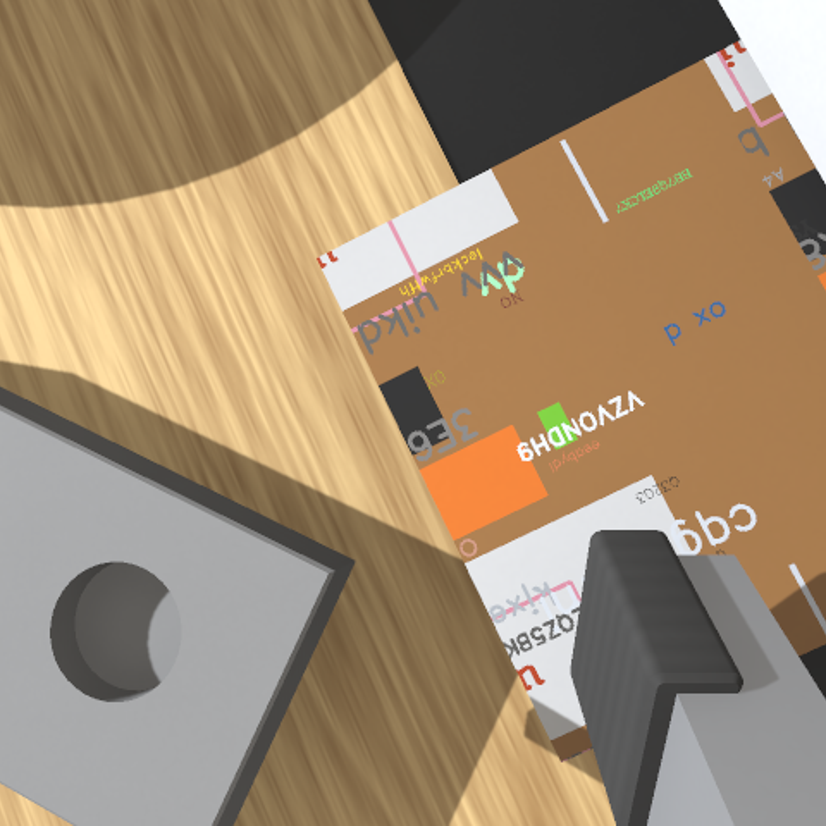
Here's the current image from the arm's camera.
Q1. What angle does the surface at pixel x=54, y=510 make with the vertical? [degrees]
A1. 90 deg

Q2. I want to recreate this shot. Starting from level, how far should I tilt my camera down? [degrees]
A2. 83 deg

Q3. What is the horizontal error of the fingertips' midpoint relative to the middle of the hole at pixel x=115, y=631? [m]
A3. 0.02 m

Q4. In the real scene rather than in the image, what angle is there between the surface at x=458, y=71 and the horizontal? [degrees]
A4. 0 deg

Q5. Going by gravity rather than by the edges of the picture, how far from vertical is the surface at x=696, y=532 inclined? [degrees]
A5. 90 deg

